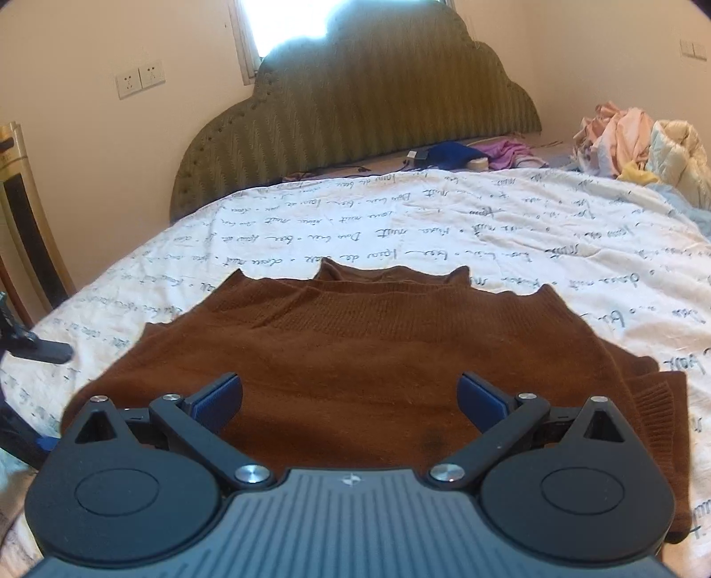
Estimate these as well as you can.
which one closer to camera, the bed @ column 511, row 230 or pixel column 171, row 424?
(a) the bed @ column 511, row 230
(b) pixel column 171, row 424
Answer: (b)
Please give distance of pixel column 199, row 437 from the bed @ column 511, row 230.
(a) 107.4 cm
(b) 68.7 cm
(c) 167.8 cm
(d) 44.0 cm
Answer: (d)
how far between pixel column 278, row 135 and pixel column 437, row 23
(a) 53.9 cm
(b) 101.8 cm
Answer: (b)
